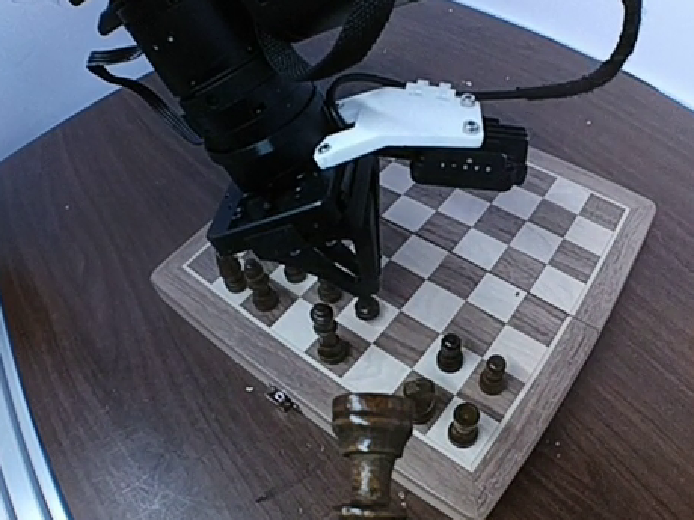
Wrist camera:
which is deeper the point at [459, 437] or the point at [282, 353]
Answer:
the point at [282, 353]
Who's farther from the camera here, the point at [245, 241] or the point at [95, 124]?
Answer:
the point at [95, 124]
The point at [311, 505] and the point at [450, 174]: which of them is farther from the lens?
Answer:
the point at [311, 505]
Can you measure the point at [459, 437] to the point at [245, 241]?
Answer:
around 149 mm
